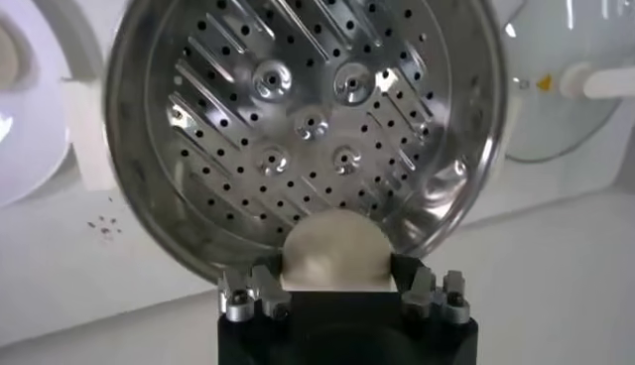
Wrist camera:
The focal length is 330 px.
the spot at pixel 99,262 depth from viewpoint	476 mm
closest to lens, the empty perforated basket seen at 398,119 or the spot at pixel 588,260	The empty perforated basket seen at 398,119
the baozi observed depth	230 mm
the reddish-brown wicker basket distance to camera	No reddish-brown wicker basket in view
